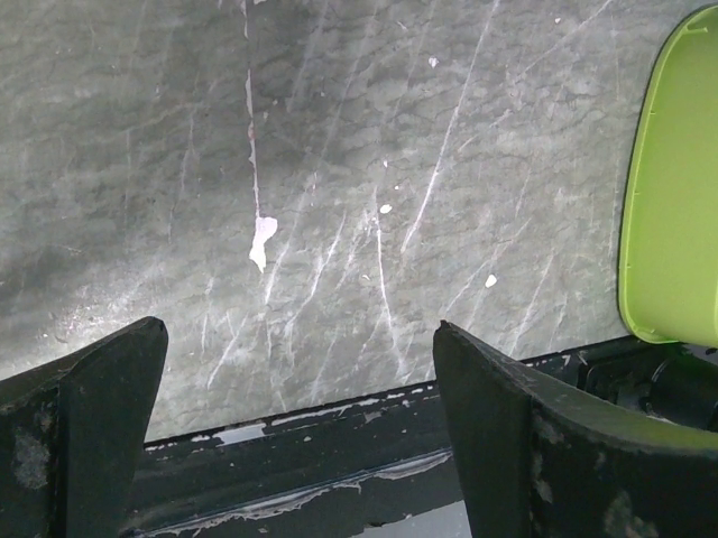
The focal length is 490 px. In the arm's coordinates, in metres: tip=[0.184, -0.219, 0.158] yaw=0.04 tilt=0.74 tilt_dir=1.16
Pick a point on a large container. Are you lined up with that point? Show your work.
Large container: pixel (706, 247)
Spot straight below the gripper: (213, 244)
Offset right in the image: about 0.338 m
Offset up in the image: about -0.009 m
Image right, in the arm's axes = (cos(yaw), sin(yaw)) = (cos(0.04), sin(0.04)) = (0.999, 0.040)
Image up, in the arm's axes = (-sin(yaw), cos(yaw)) = (-0.040, 0.999)
Move = offset right * image right + offset up * image up = 0.338 * (0.999, 0.040) + (-0.009) * (-0.040, 0.999) = (0.338, 0.005) m
New position = tip + move = (0.184, -0.219) + (0.338, 0.005) = (0.522, -0.214) m
Distance to move = sqrt(0.338^2 + 0.005^2) = 0.338 m
Lined up (within 0.02 m)? 0.338 >= 0.02, so no
